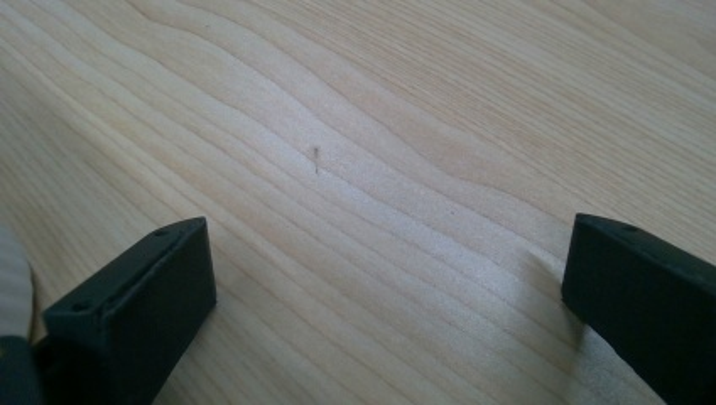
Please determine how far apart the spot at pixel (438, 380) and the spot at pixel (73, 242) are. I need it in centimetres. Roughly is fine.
12 cm

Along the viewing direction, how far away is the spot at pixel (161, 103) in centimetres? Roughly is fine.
14 cm

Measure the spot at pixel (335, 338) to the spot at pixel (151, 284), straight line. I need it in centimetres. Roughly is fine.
6 cm

